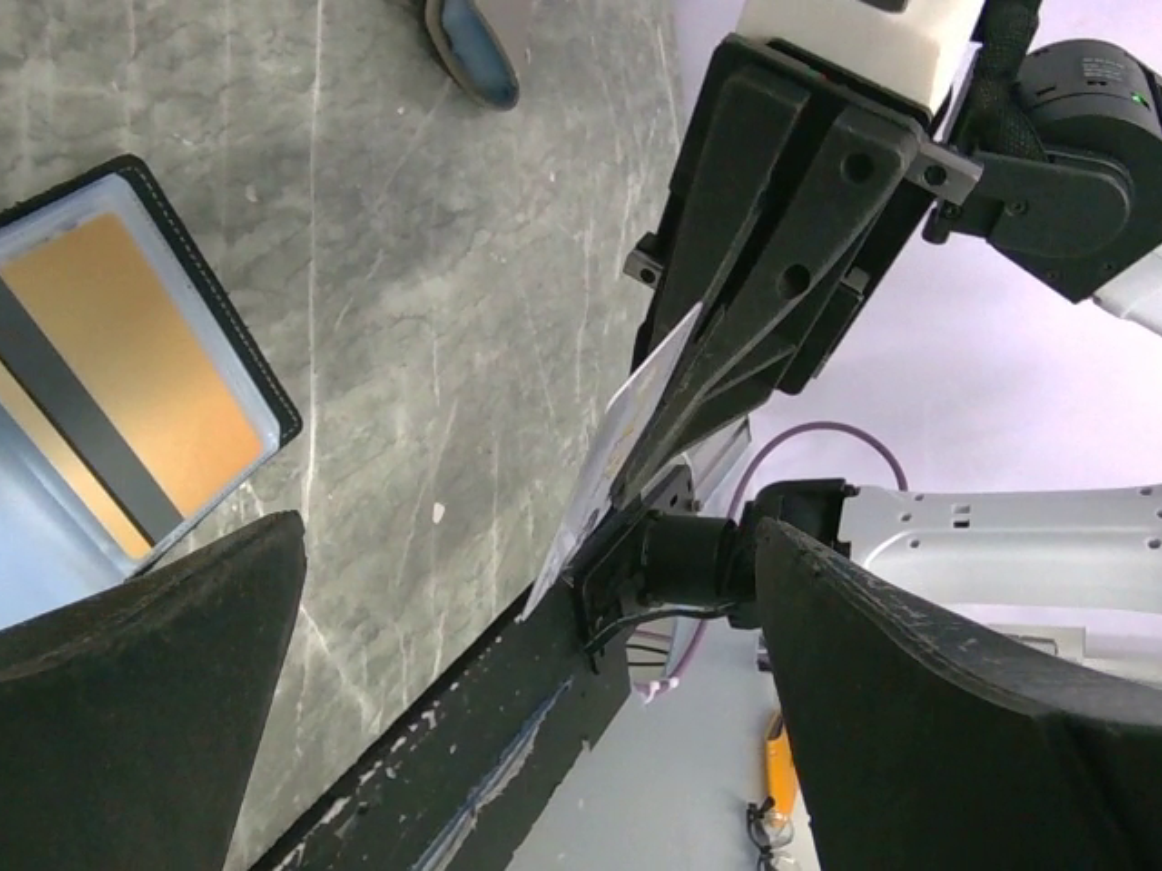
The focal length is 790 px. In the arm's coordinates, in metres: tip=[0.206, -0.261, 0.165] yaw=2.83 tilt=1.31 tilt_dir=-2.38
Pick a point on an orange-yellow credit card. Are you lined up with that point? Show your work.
Orange-yellow credit card: pixel (66, 327)
Spot straight below the gripper: (91, 528)
Gap right in the picture ≈ -0.014 m
Gap up in the picture ≈ 0.053 m
Picture right, in the arm's axes = (cos(yaw), sin(yaw)) = (cos(2.83), sin(2.83)) = (-0.952, 0.307)
Picture up, in the arm's axes = (-sin(yaw), cos(yaw)) = (-0.307, -0.952)
Move = gap right × picture right + gap up × picture up = -0.014 × (-0.952, 0.307) + 0.053 × (-0.307, -0.952) = (-0.003, -0.055) m
Goal = tip + move = (0.206, -0.261) + (-0.003, -0.055) = (0.203, -0.316) m
Distance to move = √((-0.003)² + (-0.055)²) = 0.055 m
Lined up (within 0.02 m)? 0.055 ≥ 0.02, so no
